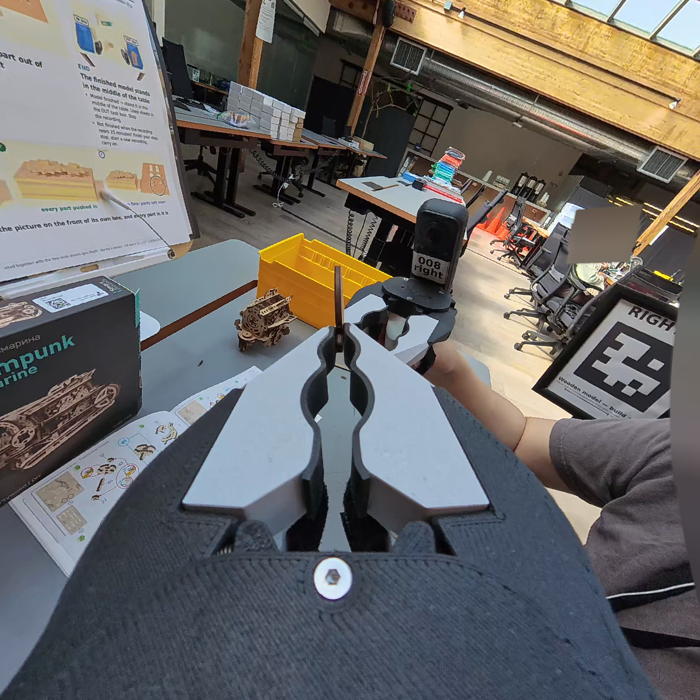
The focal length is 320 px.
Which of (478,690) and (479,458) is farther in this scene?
(479,458)

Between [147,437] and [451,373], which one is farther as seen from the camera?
[451,373]

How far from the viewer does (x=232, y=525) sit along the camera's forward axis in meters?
0.060

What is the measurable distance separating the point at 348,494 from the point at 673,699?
30.2cm

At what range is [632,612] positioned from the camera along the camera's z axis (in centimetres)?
30.0

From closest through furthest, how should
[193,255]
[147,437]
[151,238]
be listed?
[147,437], [151,238], [193,255]

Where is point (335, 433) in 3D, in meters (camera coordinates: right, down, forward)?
(-0.021, 0.125, 0.466)

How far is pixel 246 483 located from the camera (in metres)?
0.068

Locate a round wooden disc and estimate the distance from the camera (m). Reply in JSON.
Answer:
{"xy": [338, 295], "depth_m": 0.140}

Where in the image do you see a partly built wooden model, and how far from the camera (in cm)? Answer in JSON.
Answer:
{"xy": [265, 317], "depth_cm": 51.2}

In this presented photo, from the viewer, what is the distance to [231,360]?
0.507 m

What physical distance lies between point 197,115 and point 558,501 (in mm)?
3209

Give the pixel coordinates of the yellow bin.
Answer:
[312, 272]

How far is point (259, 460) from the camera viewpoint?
7.3 cm

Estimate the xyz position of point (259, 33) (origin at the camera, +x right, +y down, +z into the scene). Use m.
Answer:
(-1.025, -3.560, 3.669)

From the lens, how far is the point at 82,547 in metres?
0.263

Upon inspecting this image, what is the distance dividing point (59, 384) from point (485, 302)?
4094mm

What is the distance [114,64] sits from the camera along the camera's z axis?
329mm

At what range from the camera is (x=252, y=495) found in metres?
0.065

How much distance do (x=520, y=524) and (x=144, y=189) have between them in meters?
0.485
